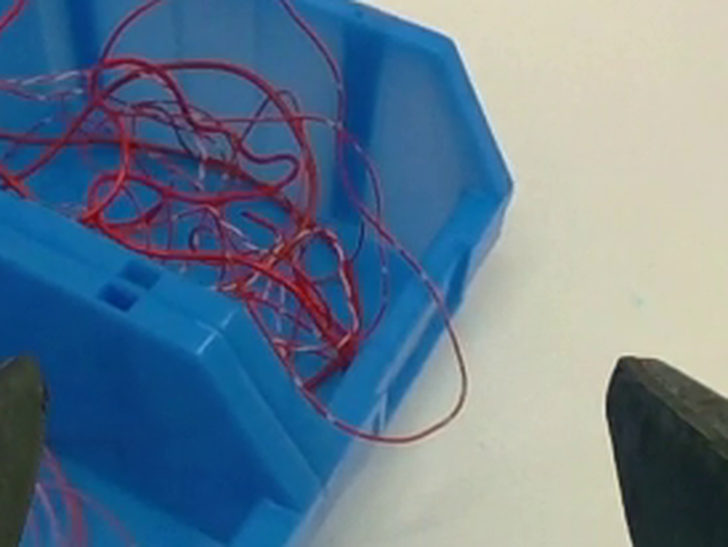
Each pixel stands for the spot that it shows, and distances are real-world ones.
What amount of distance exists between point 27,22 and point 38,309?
0.575 feet

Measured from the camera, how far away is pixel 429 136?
1.300 ft

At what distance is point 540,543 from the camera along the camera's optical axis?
0.374 metres

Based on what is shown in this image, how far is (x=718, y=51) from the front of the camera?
56.2cm

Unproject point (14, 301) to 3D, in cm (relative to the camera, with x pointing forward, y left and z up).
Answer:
(31.1, 10.5, -0.8)

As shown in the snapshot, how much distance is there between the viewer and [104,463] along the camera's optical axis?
0.363m

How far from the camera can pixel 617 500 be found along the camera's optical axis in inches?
15.25

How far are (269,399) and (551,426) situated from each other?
0.477 feet

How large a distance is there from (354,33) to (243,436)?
16.2cm

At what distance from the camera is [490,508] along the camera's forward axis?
15.05 inches

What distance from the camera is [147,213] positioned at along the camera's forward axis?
1.460 ft

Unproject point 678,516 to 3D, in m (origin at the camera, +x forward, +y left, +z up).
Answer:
(0.121, -0.037, -0.028)

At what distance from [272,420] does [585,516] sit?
0.141m

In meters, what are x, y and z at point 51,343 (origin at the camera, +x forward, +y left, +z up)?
(0.319, 0.096, -0.022)

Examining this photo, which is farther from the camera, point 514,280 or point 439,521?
point 514,280

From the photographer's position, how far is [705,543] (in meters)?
0.112

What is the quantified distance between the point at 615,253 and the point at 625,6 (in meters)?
0.187

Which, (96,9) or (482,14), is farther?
(482,14)

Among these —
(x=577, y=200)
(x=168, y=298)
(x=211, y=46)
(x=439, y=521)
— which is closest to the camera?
(x=168, y=298)

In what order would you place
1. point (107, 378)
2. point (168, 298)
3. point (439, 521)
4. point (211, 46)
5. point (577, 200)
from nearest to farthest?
point (168, 298)
point (107, 378)
point (439, 521)
point (211, 46)
point (577, 200)

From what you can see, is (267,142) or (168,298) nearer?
(168,298)

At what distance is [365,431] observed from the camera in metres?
0.344

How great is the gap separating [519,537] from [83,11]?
0.279 m
